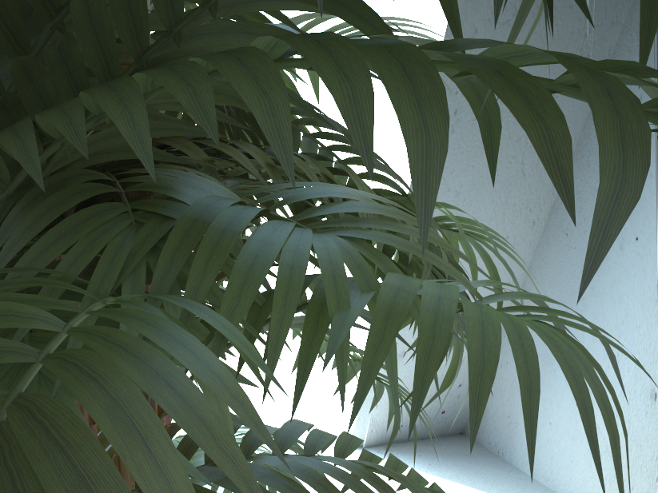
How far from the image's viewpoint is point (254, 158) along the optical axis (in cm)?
52

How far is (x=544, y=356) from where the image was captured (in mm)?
2068

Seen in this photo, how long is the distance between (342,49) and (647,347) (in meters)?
1.66

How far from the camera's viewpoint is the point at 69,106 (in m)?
0.23

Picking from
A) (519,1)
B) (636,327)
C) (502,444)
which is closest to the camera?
(519,1)

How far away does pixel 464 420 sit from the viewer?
257 centimetres

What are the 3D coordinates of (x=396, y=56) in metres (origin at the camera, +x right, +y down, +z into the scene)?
(0.02, -0.05, 0.20)

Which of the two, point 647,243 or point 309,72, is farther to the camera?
point 647,243

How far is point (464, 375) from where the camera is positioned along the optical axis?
2.39 meters

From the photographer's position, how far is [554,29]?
1.64 meters

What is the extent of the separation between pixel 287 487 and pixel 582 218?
1620mm

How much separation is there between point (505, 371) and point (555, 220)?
57cm

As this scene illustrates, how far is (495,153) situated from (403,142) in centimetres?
160

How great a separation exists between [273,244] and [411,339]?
6.41 feet

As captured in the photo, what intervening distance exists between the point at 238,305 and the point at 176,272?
0.04 metres

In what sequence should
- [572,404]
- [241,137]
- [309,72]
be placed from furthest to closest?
1. [572,404]
2. [309,72]
3. [241,137]

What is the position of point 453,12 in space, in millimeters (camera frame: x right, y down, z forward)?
(50, -94, 289)

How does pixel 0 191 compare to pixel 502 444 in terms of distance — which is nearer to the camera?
pixel 0 191

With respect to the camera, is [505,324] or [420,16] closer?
[505,324]

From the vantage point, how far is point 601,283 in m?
1.80

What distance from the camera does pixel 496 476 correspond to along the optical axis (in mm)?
2185

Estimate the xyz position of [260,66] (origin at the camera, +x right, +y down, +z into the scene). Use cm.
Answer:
(-2, -5, 21)

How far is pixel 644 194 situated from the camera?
5.39 ft
